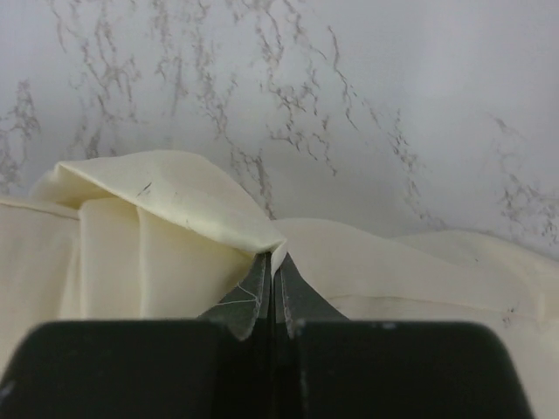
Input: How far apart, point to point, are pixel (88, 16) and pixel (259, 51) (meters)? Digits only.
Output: 0.15
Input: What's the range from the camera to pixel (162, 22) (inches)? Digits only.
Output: 10
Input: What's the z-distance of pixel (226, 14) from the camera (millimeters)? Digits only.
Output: 243
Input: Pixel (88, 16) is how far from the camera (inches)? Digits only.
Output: 11
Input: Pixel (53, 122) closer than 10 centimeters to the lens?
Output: nope
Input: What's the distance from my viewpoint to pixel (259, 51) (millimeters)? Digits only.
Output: 238
